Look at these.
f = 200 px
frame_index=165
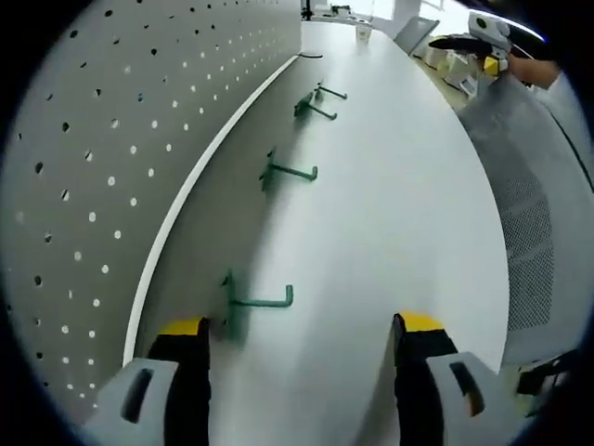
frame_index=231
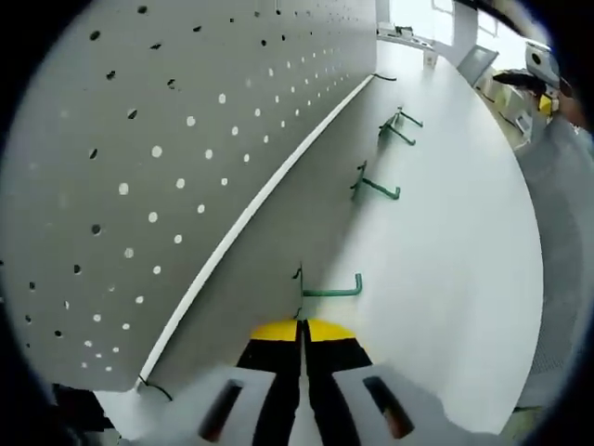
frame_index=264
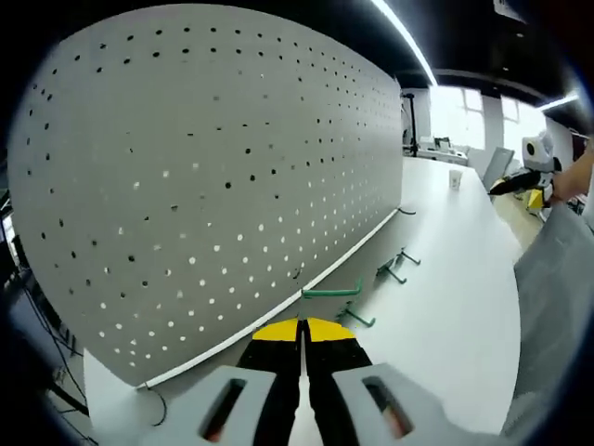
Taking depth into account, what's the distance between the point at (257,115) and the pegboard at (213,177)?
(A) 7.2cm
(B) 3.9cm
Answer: A
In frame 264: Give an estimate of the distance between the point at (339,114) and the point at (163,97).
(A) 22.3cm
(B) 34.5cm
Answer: A
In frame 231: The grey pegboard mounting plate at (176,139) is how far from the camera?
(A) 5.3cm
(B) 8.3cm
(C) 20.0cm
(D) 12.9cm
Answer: B
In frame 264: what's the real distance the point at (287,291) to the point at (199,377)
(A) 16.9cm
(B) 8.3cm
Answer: A
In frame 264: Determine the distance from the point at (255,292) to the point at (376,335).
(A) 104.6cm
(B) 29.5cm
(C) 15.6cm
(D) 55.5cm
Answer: C
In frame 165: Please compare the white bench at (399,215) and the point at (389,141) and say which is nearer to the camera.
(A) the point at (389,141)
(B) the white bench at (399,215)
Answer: B
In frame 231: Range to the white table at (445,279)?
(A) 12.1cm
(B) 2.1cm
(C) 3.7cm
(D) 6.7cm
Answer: A
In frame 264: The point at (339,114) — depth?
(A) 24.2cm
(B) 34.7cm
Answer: A
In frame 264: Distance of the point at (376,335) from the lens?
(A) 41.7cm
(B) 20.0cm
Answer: B
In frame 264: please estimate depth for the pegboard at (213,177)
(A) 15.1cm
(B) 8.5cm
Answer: A
